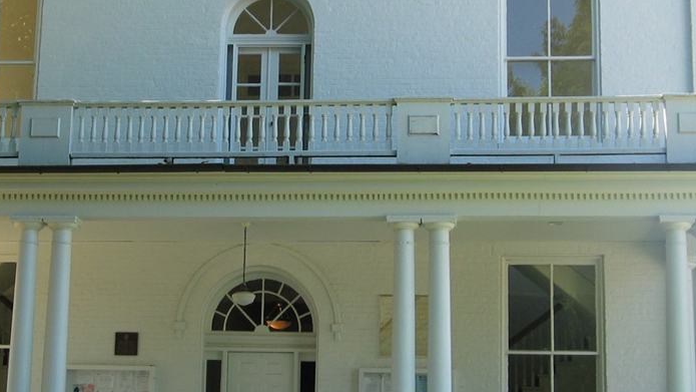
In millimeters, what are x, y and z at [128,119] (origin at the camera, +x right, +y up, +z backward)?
(-2630, 910, -17038)

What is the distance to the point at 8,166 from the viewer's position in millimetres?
16513

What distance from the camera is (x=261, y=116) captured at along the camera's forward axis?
17.0 metres

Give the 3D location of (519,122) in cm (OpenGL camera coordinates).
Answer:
(198, 85, -1668)

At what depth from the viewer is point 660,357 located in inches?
704

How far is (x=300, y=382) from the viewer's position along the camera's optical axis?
18.3 metres

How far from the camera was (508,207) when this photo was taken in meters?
16.2

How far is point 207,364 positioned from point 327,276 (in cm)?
194

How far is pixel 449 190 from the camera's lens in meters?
16.2

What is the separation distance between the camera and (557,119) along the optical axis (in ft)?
54.4

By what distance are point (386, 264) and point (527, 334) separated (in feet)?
6.45

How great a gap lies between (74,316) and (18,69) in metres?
3.43

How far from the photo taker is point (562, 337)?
59.6 feet

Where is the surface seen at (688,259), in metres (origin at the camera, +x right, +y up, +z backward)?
(4.15, -0.76, -17.74)

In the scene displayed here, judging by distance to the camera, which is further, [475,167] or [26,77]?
[26,77]

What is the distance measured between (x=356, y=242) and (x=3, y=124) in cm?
466

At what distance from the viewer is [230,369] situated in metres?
18.5

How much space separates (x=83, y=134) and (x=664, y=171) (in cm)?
672

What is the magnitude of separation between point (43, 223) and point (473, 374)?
5.62 meters
